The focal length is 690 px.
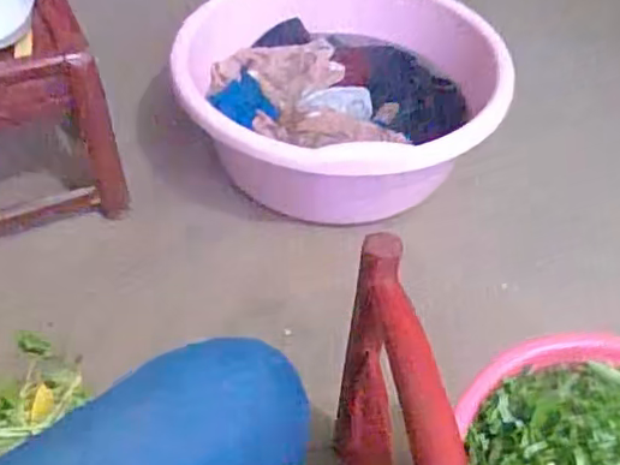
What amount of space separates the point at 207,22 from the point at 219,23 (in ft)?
0.080

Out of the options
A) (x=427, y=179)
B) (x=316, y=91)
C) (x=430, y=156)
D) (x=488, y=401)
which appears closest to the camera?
(x=488, y=401)

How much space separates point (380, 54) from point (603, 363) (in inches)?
30.74

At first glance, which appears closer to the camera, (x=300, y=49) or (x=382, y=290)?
(x=382, y=290)

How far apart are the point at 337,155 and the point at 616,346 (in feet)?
1.587

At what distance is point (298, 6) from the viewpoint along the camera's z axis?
1306 millimetres

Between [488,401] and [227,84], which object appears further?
[227,84]

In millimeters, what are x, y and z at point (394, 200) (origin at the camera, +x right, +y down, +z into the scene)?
(140, -53, 1138)

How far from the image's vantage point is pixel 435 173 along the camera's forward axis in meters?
1.089

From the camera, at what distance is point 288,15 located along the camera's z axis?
1.315 m

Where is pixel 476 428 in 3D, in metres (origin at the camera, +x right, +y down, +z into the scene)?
(0.141, 0.166, 0.575)

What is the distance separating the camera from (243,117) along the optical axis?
1.112m

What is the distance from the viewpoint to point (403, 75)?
4.119ft

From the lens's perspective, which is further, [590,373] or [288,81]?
[288,81]

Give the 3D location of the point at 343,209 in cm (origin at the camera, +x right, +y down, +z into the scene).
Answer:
(5.6, -3.8, 116.0)

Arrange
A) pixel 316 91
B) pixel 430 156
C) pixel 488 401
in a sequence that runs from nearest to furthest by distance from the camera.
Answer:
pixel 488 401 → pixel 430 156 → pixel 316 91

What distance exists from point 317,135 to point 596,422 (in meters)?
0.720

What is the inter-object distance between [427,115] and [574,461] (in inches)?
34.25

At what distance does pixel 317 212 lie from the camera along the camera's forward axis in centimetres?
116.9

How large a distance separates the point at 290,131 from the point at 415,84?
279 millimetres

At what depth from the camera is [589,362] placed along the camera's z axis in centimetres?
60.5

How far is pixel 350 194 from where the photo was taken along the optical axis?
1.137 meters

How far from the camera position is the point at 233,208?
3.780ft
